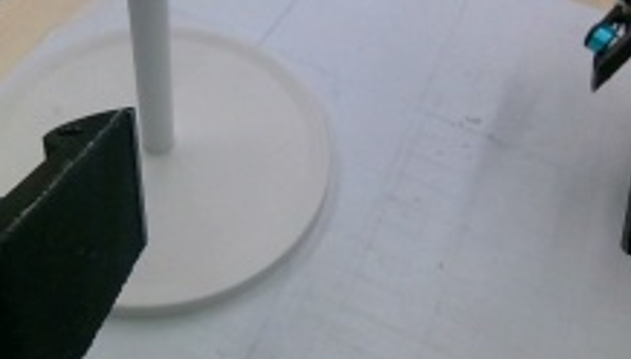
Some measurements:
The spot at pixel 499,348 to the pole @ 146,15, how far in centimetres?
25.0cm
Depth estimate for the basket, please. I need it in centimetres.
Not found
